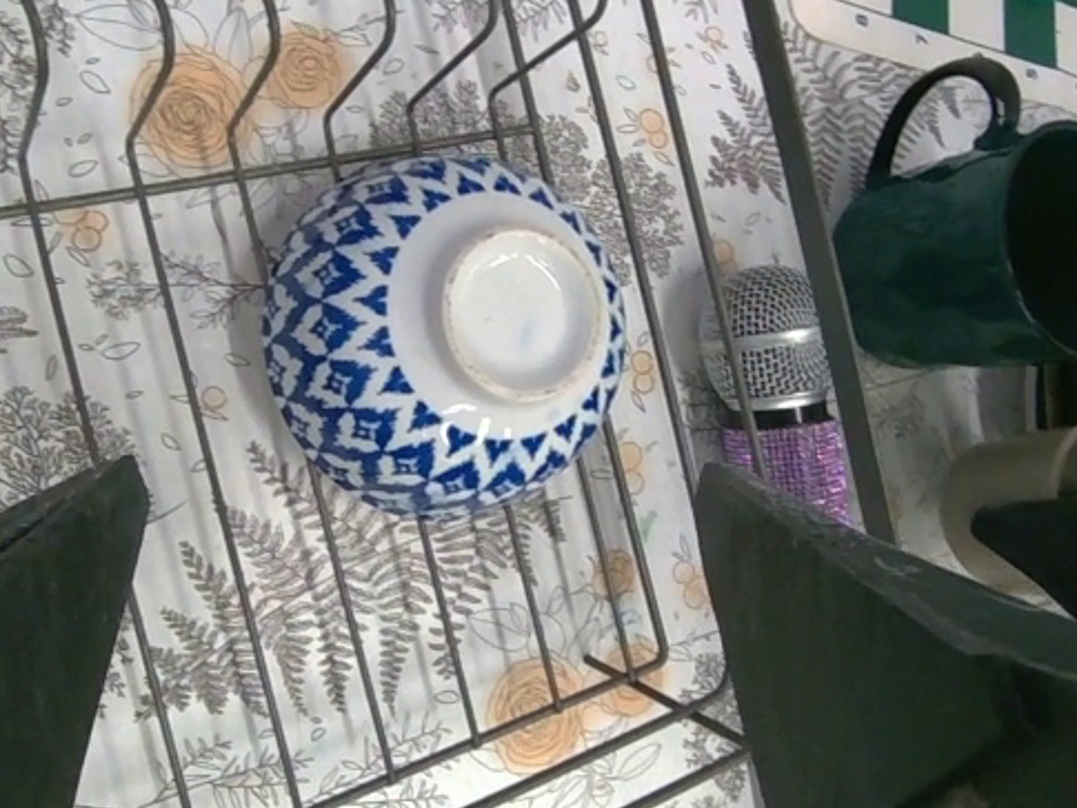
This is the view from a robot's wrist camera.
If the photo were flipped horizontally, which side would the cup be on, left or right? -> Left
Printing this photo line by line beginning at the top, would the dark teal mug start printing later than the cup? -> No
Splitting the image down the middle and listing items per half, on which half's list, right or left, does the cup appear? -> Right
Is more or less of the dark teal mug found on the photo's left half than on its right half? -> Less
